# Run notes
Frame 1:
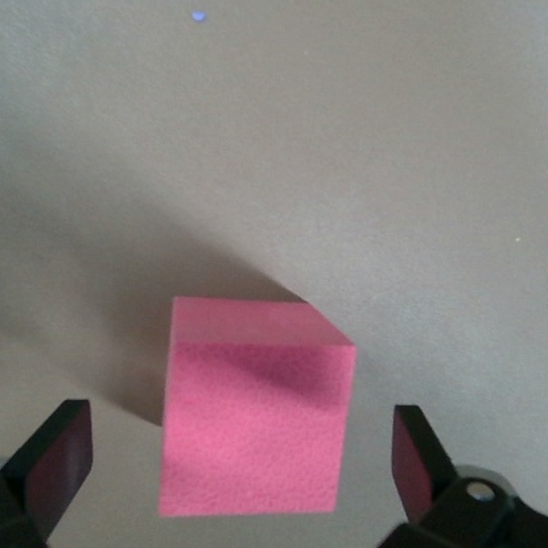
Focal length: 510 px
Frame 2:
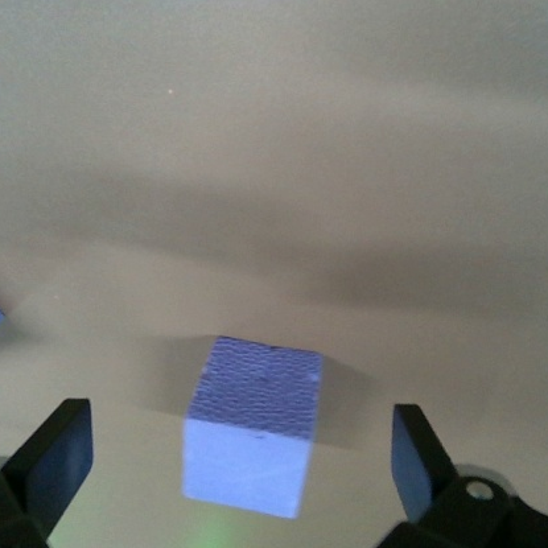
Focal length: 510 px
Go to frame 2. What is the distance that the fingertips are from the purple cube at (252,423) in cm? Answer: 7 centimeters in a straight line.
